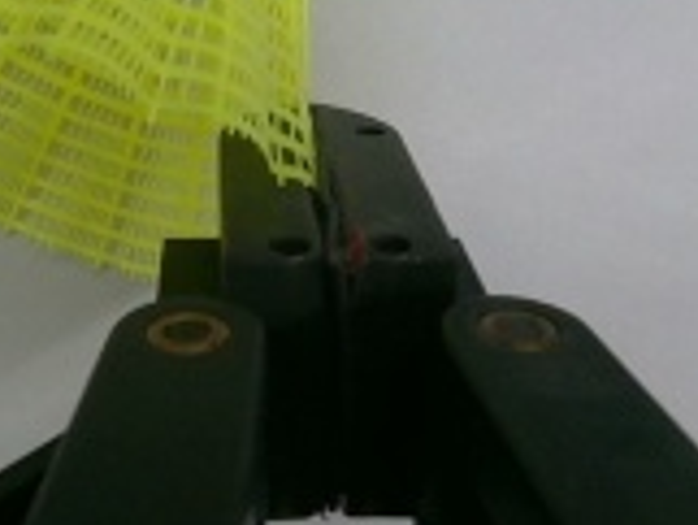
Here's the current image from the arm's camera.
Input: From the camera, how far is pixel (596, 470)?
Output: roughly 65 mm
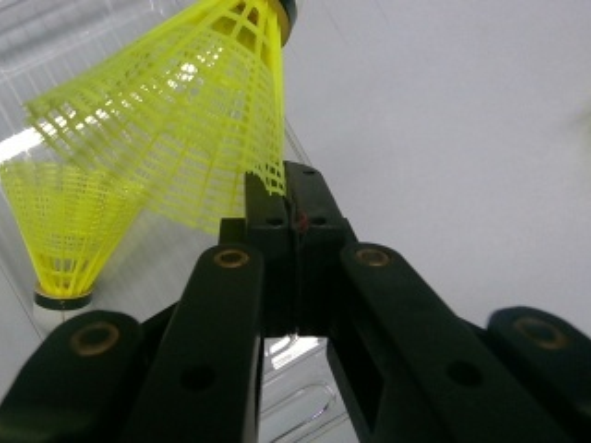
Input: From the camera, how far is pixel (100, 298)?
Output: roughly 210 mm
